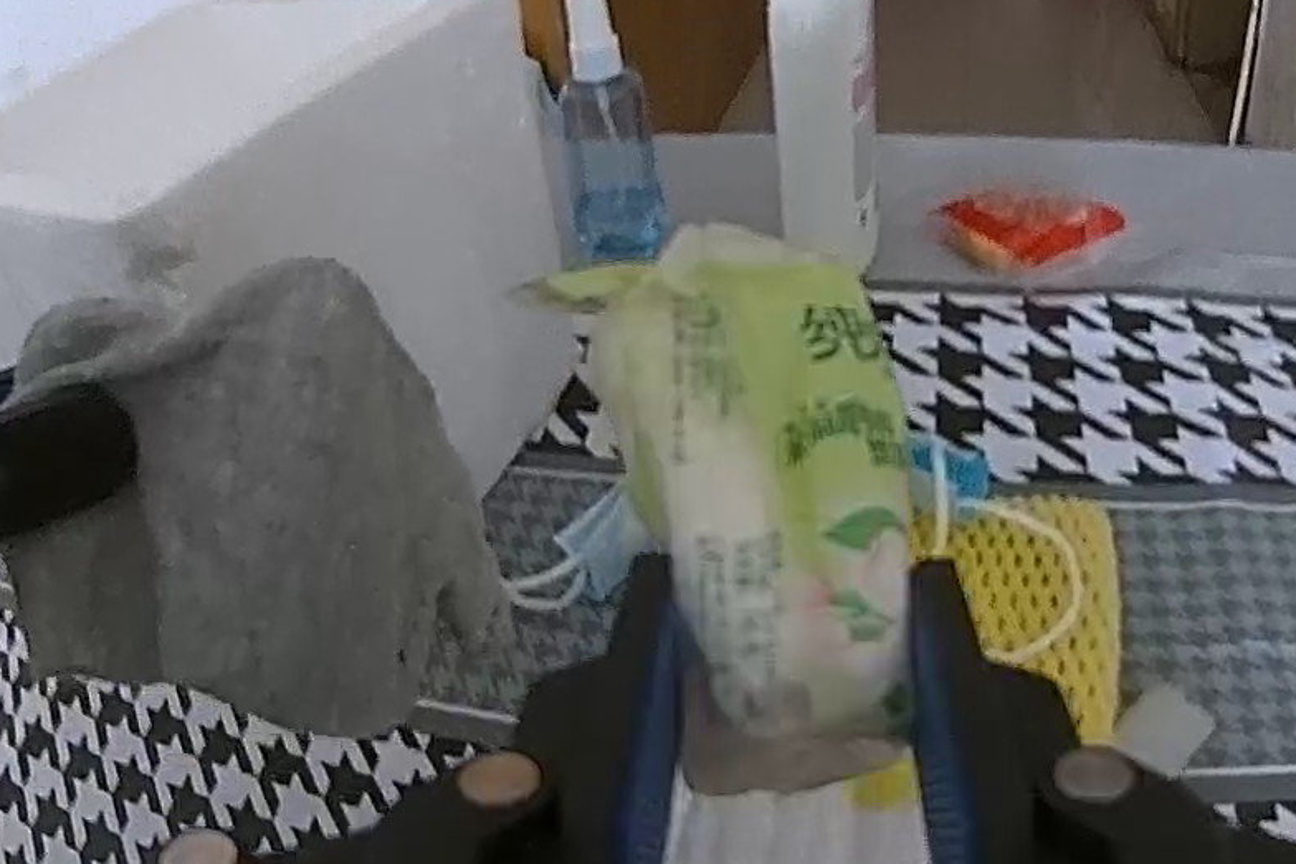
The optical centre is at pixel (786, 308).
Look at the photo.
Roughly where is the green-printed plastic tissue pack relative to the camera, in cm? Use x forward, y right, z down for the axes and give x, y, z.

12.9, -0.7, 0.5

